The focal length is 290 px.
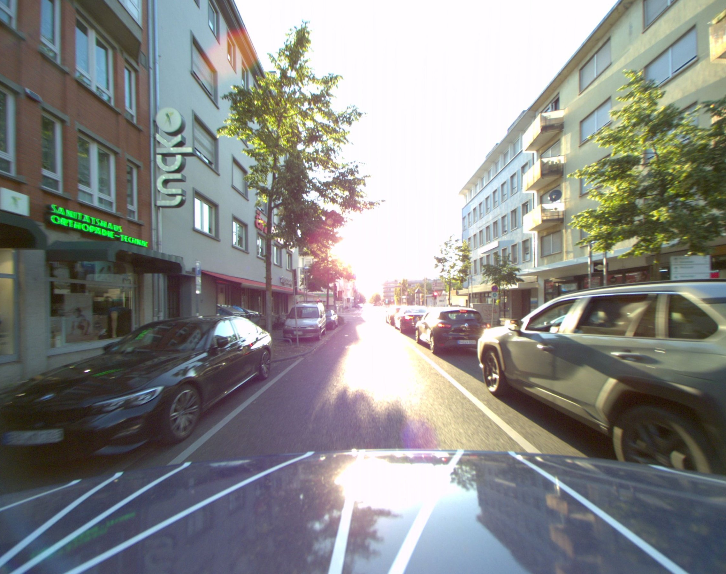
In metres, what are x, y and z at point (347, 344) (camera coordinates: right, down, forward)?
(-0.68, 2.48, 12.39)

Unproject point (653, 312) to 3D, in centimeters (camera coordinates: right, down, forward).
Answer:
(235, 21, 235)

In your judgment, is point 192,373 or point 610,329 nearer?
point 610,329

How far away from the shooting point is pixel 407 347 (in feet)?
35.5

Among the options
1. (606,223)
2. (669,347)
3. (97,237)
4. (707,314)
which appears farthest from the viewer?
(606,223)

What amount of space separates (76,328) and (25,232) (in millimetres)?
3746

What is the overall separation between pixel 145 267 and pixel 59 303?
2018 millimetres

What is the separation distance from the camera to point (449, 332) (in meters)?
8.29

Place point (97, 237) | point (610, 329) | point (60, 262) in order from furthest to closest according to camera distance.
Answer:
point (97, 237)
point (60, 262)
point (610, 329)

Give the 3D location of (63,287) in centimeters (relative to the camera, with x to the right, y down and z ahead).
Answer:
(-681, 3, 660)

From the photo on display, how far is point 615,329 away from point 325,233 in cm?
768

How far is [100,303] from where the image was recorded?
844 centimetres

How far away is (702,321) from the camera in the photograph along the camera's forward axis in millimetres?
1998

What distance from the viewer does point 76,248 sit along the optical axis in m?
6.81

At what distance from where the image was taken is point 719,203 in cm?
797

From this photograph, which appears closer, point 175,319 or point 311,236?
point 311,236

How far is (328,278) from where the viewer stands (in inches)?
1027

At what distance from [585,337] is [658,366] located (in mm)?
781

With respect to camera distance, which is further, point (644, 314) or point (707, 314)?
point (644, 314)

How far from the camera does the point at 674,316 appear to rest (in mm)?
2140

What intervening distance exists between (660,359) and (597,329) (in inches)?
27.8

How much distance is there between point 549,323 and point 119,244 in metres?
9.94

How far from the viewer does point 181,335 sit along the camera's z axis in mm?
4561
